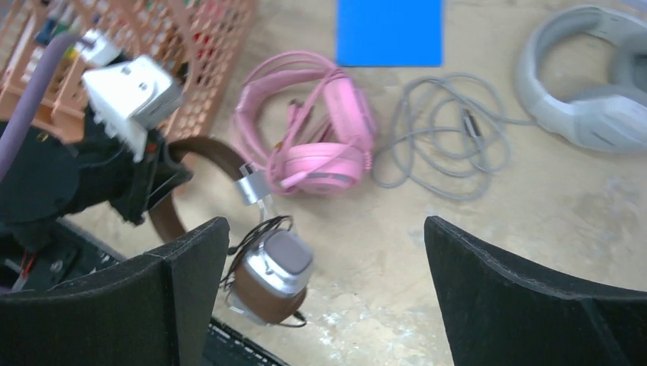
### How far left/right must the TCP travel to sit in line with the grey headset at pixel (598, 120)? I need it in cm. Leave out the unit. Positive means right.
+32.6

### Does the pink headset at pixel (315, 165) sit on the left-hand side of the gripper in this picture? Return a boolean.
true

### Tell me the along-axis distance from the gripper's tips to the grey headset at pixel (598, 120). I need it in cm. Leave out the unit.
22.9

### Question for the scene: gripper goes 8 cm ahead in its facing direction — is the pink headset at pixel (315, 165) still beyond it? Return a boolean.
true

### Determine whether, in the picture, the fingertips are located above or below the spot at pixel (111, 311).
above

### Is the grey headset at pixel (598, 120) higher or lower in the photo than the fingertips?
higher

